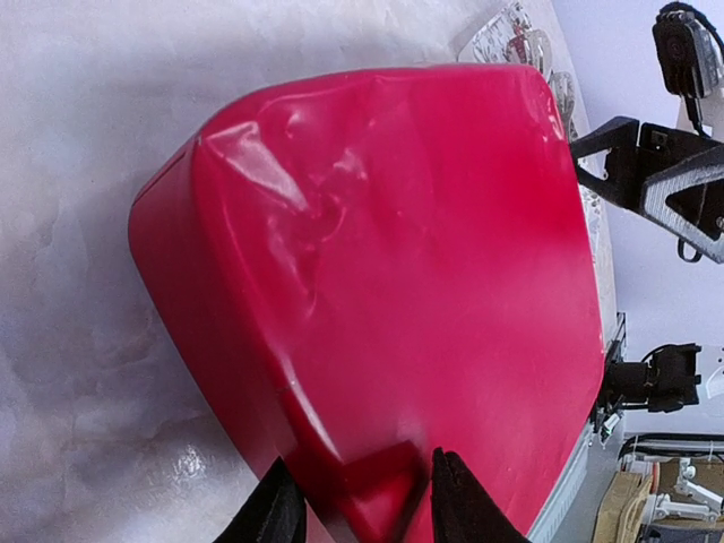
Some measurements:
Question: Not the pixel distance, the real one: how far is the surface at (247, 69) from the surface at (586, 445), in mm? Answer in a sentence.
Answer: The surface at (586, 445) lies at a distance from the surface at (247, 69) of about 534 millimetres.

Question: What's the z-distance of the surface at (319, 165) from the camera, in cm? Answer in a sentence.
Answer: Along the camera's viewing axis, the surface at (319, 165) is 7.2 centimetres out.

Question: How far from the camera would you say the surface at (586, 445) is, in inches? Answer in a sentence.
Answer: In camera coordinates, the surface at (586, 445) has a depth of 16.8 inches.

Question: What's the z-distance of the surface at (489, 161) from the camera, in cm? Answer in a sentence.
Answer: The camera sees the surface at (489, 161) at a depth of 11.5 centimetres.

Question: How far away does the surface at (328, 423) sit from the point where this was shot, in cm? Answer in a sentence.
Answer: The surface at (328, 423) appears at a camera distance of 6.9 centimetres.

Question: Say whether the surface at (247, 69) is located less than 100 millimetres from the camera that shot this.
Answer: No.

